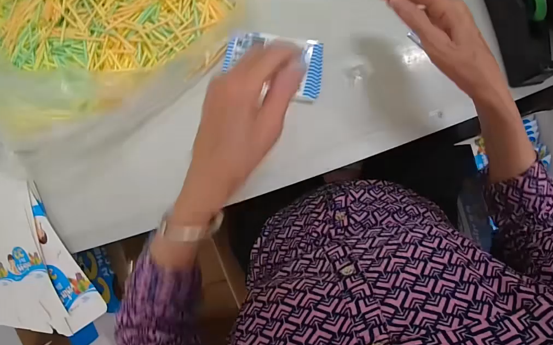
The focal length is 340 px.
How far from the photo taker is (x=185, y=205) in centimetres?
25.7

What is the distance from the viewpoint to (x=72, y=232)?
1.386 ft

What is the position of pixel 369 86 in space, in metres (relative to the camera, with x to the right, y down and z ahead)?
(0.111, -0.102, 0.381)

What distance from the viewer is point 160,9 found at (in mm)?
358

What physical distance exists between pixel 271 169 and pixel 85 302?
34.5 centimetres

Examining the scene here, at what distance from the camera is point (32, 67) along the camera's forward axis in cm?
33.9

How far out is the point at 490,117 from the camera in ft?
0.823

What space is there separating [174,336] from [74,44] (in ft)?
1.176

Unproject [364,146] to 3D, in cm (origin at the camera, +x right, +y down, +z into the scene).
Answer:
(10.1, -2.9, 37.6)

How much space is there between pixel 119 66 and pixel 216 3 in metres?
0.140

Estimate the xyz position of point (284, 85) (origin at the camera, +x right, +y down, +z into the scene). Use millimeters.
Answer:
(6, -67, 253)

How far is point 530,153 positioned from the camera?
0.259 metres

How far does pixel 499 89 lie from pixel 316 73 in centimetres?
20.6

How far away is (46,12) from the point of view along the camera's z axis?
32.4cm

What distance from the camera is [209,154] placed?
0.240 metres

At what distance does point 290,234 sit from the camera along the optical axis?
1.385 ft
